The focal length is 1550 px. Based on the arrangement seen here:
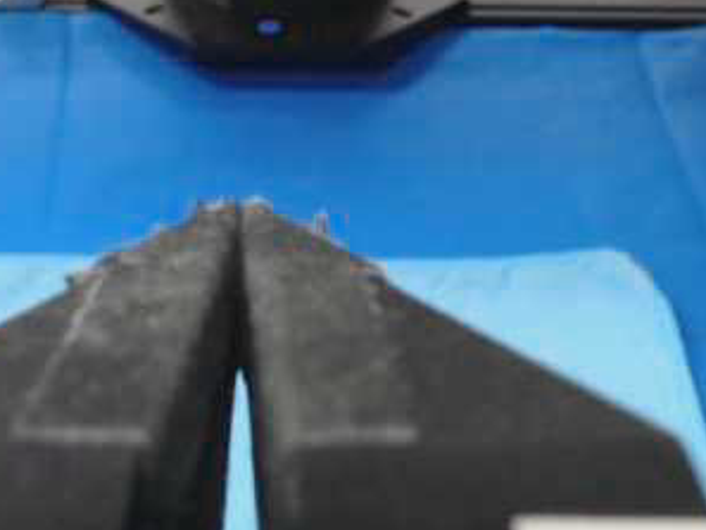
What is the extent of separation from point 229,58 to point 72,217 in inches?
5.44

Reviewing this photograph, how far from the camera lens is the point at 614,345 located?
59.2 cm

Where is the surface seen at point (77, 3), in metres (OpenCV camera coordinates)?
(-0.146, -0.139, 0.809)

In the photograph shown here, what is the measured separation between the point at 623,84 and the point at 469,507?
0.704 metres

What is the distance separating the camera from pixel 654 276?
0.631m

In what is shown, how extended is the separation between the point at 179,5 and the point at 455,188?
0.597ft

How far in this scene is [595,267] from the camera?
63.1 centimetres

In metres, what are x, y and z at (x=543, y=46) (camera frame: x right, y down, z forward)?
(0.097, -0.112, 0.794)

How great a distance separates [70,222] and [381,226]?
13.0 cm

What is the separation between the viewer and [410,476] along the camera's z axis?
82mm

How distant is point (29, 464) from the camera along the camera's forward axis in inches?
3.18

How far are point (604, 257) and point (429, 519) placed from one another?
1.860 feet

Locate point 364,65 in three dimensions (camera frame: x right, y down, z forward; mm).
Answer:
(6, -98, 756)

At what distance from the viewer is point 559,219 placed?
662 millimetres

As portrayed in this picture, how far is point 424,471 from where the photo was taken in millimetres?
82

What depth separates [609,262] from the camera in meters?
0.634

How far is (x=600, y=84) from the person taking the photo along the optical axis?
0.763 m

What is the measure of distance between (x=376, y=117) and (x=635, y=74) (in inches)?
5.52
